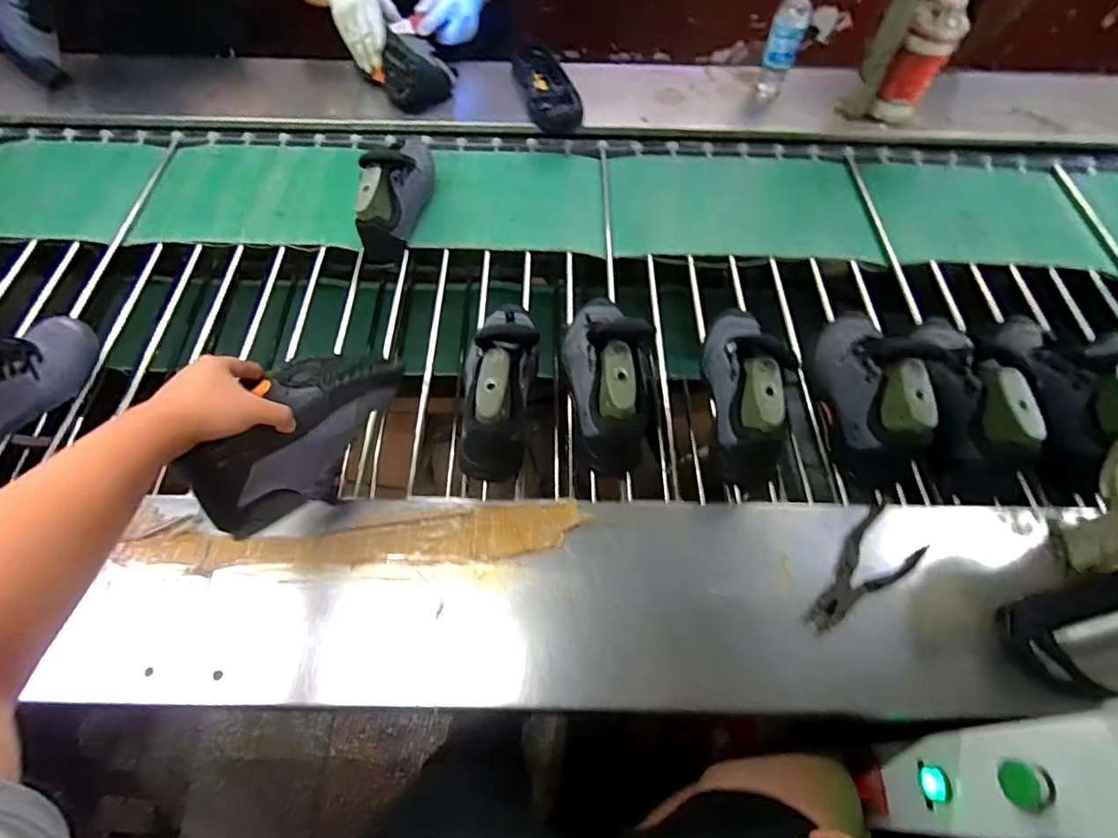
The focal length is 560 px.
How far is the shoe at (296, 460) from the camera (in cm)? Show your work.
Edges: (218, 529), (396, 362)
Real size across the view ≈ 26.3 cm
Size in the image = √((396 - 218)² + (529 - 362)²) = 244 px
Depth = focal length × real size / size in the image = 560 × 26.3 / 244 = 60.4 cm
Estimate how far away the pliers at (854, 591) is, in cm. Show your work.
Edges: (805, 622), (927, 546)
Real size across the view ≈ 16.8 cm
Size in the image = √((927 - 805)² + (622 - 546)²) = 144 px
Depth = focal length × real size / size in the image = 560 × 16.8 / 144 = 65.3 cm
